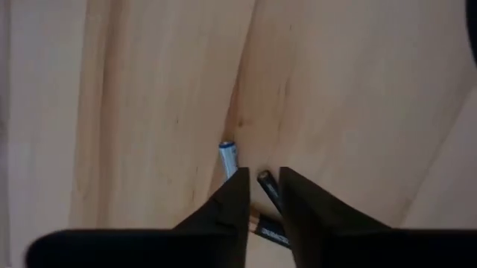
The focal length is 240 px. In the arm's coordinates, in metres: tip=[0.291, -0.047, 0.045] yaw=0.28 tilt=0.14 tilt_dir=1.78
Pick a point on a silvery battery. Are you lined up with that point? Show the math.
Silvery battery: at (227, 148)
Going straight down, the gripper lands at: (255, 150)
Error right in the image ≈ -0.018 m
Error up in the image ≈ 0.003 m
Image right, in the arm's axes = (cos(yaw), sin(yaw)) = (cos(0.28), sin(0.28)) = (0.961, 0.276)
Image up, in the arm's axes = (-sin(yaw), cos(yaw)) = (-0.276, 0.961)
Move = error right × image right + error up × image up = -0.018 × (0.961, 0.276) + 0.003 × (-0.276, 0.961) = (-0.018, -0.002) m
New position = tip + move = (0.291, -0.047) + (-0.018, -0.002) = (0.273, -0.049) m
Distance to move = √((-0.018)² + (-0.002)²) = 0.018 m
Lined up (within 0.02 m)? 0.018 < 0.02, so yes
